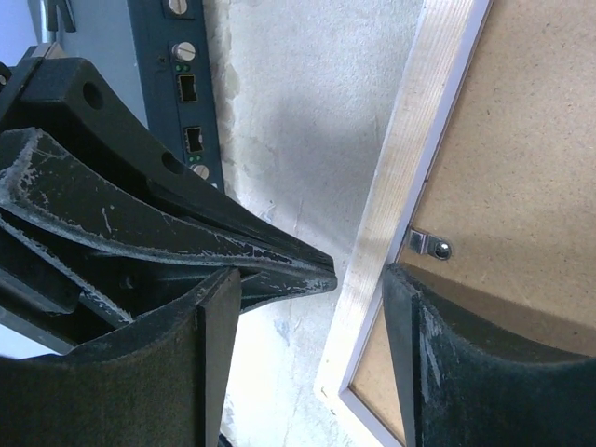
Between the spot at (288, 261) and the spot at (396, 288), the more distant from the lens is the spot at (288, 261).
Between the spot at (47, 186) and the spot at (302, 426), the one that lies farther from the camera is the spot at (302, 426).
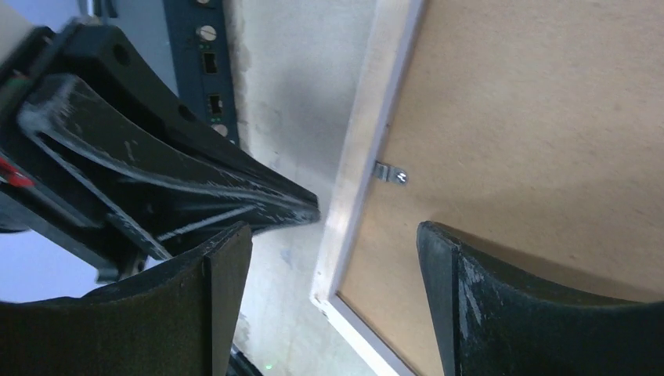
Between the spot at (322, 153) and the spot at (416, 19), the more distant from the lens is the spot at (322, 153).
Between the spot at (26, 306) and the spot at (423, 31), the one that lies farther from the camera is the spot at (423, 31).
